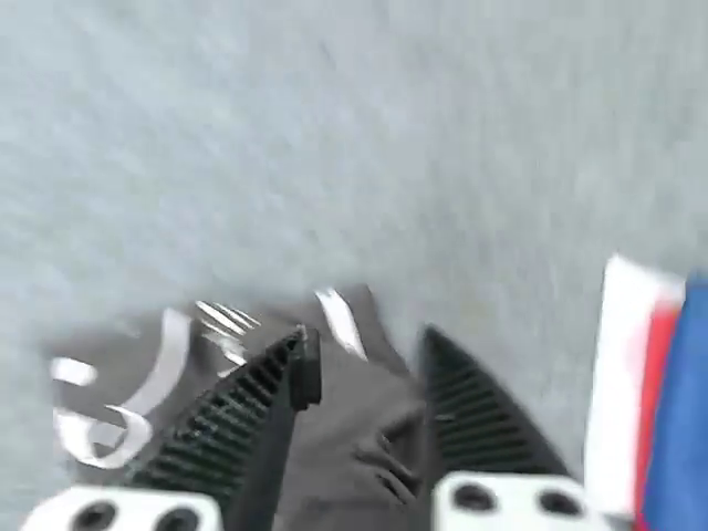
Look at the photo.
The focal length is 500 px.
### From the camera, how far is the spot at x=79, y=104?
Its depth is about 27.7 cm.

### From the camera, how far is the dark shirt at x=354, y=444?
Its depth is about 27.5 cm.

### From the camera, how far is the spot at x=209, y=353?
Its depth is about 27.0 cm.

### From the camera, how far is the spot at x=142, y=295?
Its depth is about 26.8 cm.

